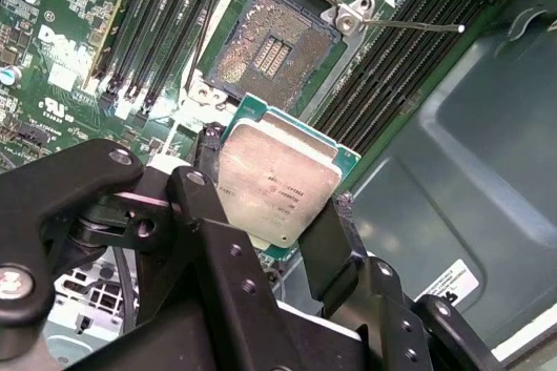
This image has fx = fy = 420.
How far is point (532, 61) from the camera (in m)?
0.191
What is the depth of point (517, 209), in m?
0.163
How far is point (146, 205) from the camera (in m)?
0.105
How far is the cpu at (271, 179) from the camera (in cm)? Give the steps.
Real span ≈ 4.3 cm
Opposite edges: (219, 150), (322, 208)
Span in the image = √((322 - 219)² + (208 - 150)²) = 118 px
Depth = focal length · real span / span in the image = 420 · 4.3 / 118 = 15.3 cm
